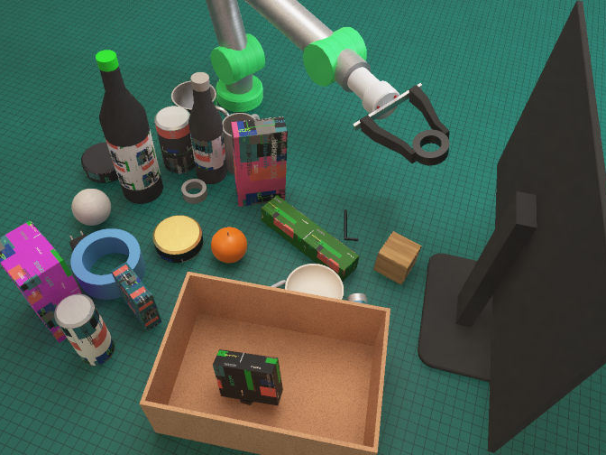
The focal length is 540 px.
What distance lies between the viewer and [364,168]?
1.10 metres

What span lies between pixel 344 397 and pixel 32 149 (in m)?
0.79

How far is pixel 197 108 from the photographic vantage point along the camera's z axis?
92.4 cm

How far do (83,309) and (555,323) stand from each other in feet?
1.92

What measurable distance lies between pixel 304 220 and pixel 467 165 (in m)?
0.39

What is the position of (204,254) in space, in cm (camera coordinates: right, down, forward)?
(-17.6, 4.7, 95.6)

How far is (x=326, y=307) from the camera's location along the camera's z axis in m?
0.79

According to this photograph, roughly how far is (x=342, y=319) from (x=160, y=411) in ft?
0.95

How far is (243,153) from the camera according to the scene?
915 mm

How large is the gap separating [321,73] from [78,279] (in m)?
0.54

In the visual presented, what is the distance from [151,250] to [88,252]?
0.11m

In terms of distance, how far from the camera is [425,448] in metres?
0.78

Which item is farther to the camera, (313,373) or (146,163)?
(146,163)

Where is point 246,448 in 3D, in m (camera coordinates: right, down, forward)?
(-0.078, 0.305, 0.745)

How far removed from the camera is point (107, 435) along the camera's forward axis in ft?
2.50

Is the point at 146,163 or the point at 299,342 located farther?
the point at 146,163

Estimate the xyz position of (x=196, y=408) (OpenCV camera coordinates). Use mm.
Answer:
(-157, 265, 789)

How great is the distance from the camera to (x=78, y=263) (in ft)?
2.87

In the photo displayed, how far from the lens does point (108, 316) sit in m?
0.87

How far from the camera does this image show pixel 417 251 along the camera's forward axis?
3.004 ft
